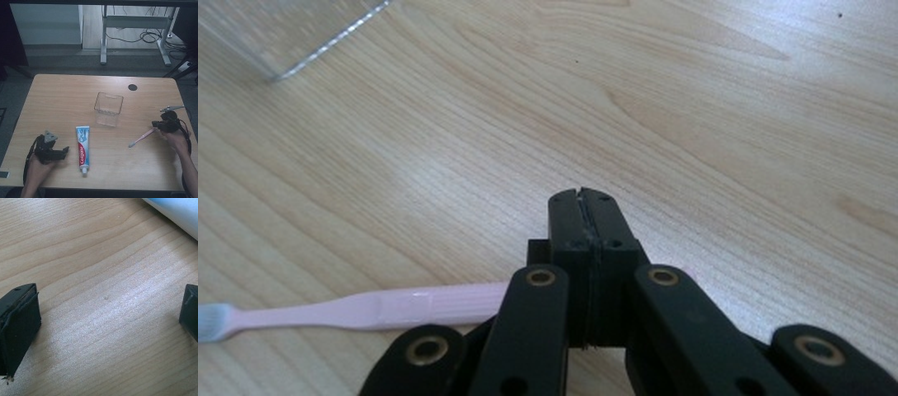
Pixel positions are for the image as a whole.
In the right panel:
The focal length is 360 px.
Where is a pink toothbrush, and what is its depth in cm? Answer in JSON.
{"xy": [362, 311], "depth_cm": 12.5}
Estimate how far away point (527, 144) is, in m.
0.144
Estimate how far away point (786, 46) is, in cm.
15.0
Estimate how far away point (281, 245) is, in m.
0.138
